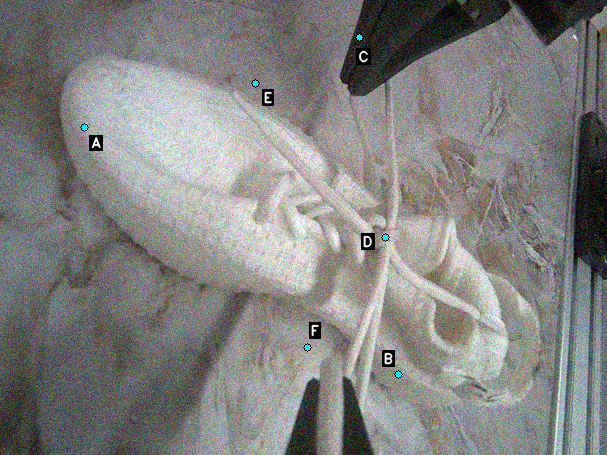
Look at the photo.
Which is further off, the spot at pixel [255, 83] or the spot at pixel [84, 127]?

The spot at pixel [255, 83].

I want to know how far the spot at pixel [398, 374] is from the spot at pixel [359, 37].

14.7 cm.

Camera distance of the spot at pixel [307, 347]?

15.9 cm.

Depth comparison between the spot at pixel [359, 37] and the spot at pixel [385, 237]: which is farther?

The spot at pixel [359, 37].

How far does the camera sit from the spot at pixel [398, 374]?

13.3 cm.

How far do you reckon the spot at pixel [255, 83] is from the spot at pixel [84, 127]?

9.8 cm.

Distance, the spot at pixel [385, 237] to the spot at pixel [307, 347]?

7.8 cm.

